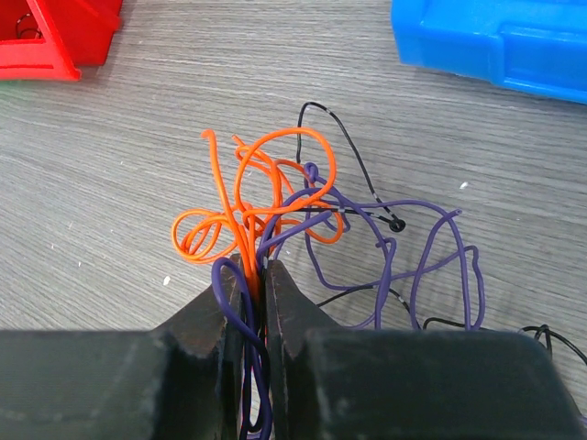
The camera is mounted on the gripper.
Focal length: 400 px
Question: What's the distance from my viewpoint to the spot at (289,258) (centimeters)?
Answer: 21.3

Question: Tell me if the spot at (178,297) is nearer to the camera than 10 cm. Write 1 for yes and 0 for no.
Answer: 0

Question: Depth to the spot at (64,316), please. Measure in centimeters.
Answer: 26.7

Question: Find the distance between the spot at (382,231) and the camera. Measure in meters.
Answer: 0.198

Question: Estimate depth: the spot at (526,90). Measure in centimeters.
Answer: 16.4

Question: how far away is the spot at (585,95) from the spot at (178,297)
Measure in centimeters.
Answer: 21.6

